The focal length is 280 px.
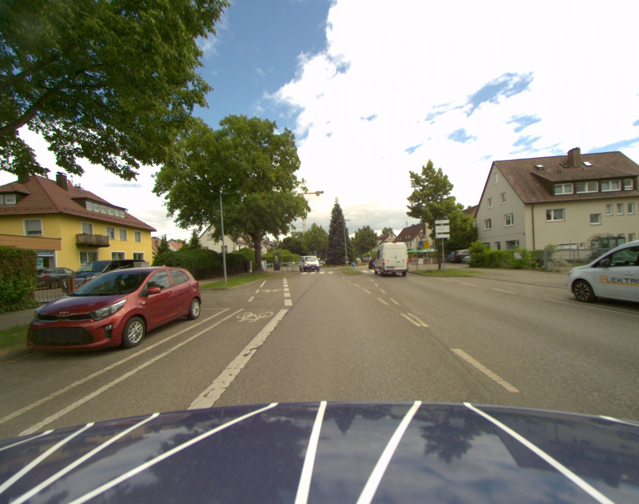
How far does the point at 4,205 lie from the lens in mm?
26026

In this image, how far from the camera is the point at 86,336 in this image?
4568 millimetres

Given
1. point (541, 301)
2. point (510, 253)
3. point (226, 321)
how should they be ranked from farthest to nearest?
point (510, 253), point (541, 301), point (226, 321)

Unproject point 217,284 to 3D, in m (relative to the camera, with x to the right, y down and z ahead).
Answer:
(-6.67, 2.15, 18.41)

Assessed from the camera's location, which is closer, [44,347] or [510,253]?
[44,347]

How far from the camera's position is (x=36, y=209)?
2558 centimetres

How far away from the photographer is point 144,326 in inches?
218

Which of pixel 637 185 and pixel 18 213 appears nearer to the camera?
pixel 18 213

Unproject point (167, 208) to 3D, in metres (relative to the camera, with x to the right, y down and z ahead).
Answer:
(-12.39, -3.51, 23.13)

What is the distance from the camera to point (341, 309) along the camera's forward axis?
905cm

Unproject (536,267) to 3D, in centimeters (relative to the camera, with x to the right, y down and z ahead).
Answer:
(1455, 108, 1838)

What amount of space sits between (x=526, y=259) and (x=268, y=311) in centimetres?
2009

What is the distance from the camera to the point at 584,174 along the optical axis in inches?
1181

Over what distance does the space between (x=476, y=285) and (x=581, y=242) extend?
2429 centimetres

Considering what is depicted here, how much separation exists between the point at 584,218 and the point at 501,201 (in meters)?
7.87

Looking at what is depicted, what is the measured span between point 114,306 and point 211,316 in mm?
3756

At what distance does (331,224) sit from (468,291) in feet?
129

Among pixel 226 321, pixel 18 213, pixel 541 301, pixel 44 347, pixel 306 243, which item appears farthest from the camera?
pixel 306 243

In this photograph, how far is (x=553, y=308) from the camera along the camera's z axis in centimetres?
786

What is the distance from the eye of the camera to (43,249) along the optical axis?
78.1ft

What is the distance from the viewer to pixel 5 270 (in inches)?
340

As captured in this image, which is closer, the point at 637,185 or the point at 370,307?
the point at 370,307

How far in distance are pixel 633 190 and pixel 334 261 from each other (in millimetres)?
37169
